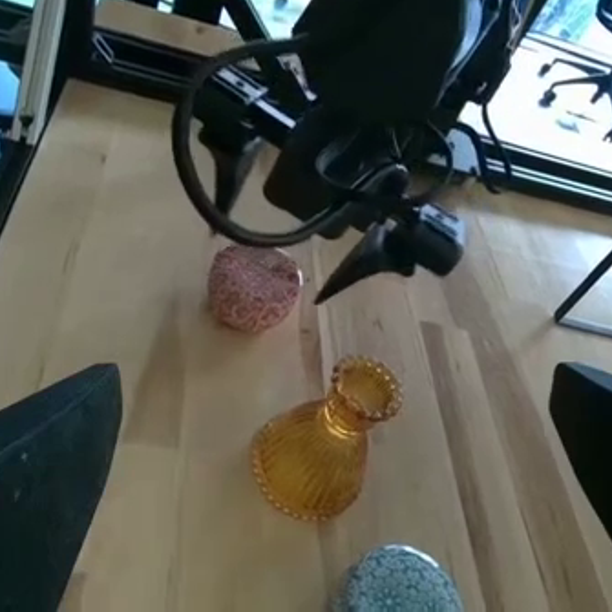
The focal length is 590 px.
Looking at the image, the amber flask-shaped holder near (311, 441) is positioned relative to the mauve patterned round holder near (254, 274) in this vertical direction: down.
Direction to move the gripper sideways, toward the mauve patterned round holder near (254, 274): left.
